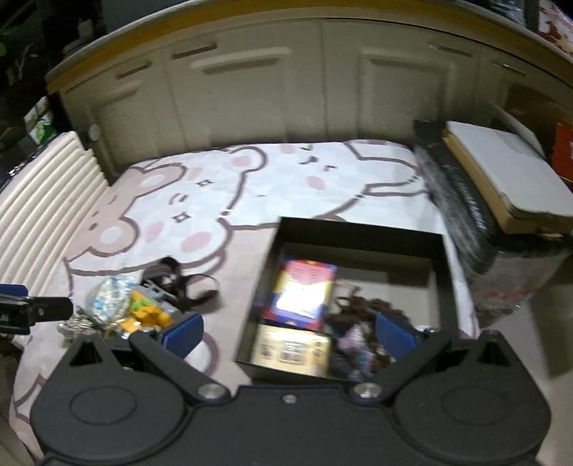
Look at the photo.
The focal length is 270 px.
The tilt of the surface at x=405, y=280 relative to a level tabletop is 4 deg.
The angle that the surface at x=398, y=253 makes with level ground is 82 deg.
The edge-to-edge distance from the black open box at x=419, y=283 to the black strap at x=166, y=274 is 6.9 cm.
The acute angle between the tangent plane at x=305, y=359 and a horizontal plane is 4 deg.
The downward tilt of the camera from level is 46 deg.
